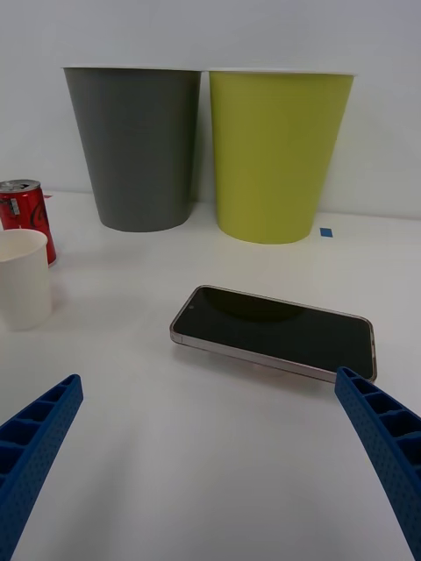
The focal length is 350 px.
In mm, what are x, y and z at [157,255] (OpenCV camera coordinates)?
(-73, -36, 484)

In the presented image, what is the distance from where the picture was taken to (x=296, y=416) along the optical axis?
0.848 ft

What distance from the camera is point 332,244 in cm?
52.9

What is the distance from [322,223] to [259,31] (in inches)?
12.59

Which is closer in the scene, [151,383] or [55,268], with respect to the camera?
[151,383]

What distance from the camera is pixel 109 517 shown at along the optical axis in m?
0.196

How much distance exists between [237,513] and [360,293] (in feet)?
0.968

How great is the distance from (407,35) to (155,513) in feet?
2.161

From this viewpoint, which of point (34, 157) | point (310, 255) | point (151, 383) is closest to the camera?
point (151, 383)

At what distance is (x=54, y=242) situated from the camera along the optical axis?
51.3 cm

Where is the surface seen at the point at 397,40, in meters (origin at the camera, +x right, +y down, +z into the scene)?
(0.277, -0.354, 0.502)

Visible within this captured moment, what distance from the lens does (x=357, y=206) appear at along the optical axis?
64.5 centimetres

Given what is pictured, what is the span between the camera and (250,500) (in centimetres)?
20.6

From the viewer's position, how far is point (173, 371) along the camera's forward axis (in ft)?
0.971

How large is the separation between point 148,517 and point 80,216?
1.695 feet

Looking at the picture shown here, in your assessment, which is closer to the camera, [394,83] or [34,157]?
[394,83]

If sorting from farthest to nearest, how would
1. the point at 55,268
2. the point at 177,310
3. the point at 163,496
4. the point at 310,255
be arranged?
the point at 310,255 → the point at 55,268 → the point at 177,310 → the point at 163,496

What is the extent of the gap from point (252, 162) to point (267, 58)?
0.701 ft

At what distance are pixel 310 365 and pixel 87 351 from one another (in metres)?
0.197

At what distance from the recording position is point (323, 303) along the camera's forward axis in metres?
0.390

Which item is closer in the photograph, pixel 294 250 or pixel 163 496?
pixel 163 496

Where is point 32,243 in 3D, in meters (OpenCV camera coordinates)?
(-0.178, -0.038, 0.344)

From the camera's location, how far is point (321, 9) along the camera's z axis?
500 mm
